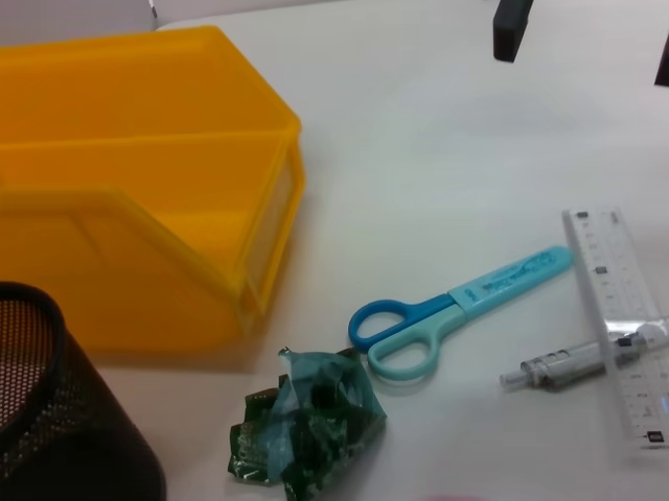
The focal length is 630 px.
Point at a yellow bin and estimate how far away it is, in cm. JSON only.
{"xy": [152, 176], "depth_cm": 40.0}
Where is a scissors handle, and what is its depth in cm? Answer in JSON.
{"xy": [431, 331], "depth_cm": 30.7}
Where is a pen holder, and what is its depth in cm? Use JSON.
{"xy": [70, 444], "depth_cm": 20.9}
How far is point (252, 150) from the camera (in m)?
0.376
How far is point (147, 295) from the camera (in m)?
0.293
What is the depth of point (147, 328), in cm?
31.5
